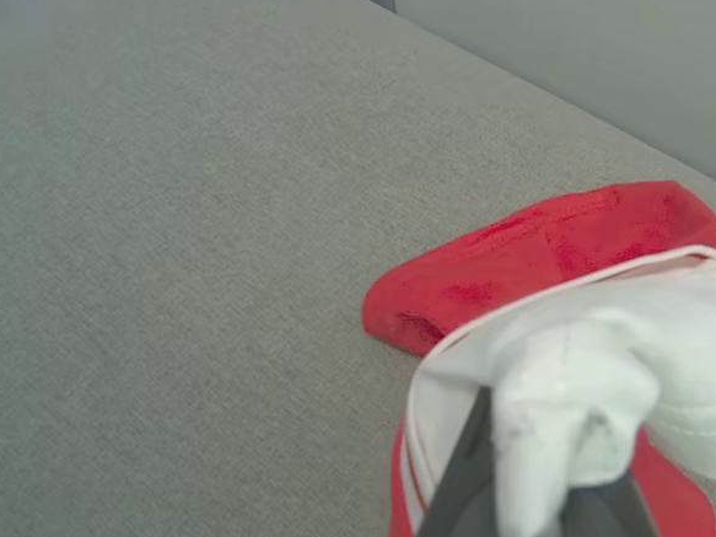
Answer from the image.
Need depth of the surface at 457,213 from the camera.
Estimated at 39.1 centimeters.
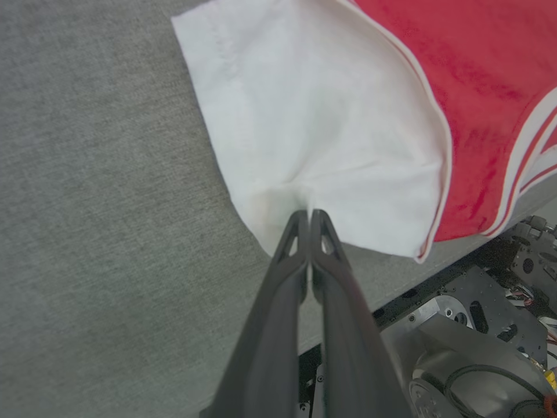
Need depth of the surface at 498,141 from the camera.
Estimated at 16.2 centimeters.
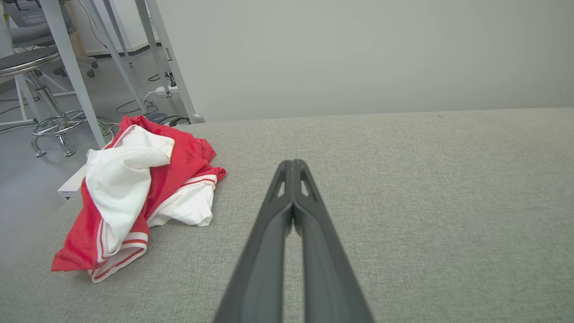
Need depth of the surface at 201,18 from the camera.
Estimated at 56.1 centimeters.
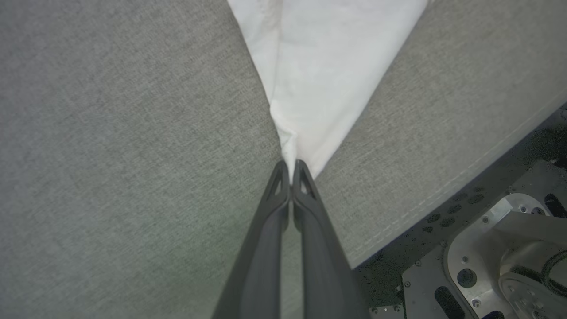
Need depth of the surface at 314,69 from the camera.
Estimated at 10.9 centimeters.
